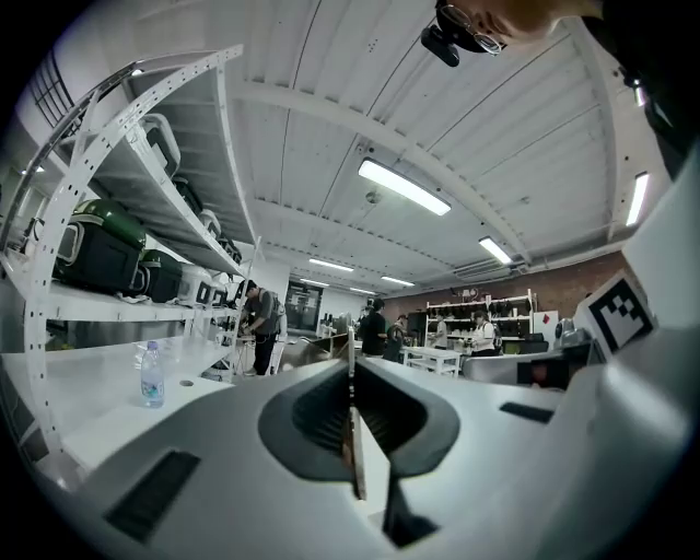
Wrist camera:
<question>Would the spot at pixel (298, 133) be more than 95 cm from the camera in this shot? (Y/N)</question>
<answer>Y</answer>
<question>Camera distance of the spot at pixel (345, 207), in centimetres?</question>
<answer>249.5 cm</answer>
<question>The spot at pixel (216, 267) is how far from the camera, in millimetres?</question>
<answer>1365 mm</answer>
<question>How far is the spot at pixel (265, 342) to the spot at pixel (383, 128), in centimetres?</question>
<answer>288.5 cm</answer>
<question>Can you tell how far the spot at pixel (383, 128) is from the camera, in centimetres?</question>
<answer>117.1 cm</answer>
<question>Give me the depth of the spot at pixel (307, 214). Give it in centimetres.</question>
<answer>273.7 cm</answer>
